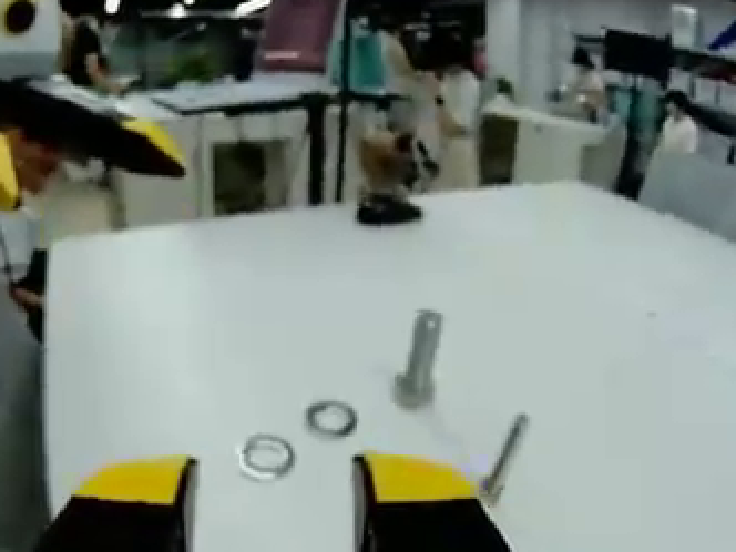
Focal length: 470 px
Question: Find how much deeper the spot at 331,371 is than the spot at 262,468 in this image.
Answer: About 9.8 centimeters.

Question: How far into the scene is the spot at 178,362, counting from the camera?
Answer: About 33.5 centimeters.

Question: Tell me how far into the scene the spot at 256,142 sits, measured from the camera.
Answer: About 226.2 centimeters.

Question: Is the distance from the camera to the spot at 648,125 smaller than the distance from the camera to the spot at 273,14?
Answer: No.

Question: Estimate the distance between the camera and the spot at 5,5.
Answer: About 17.4 centimeters.

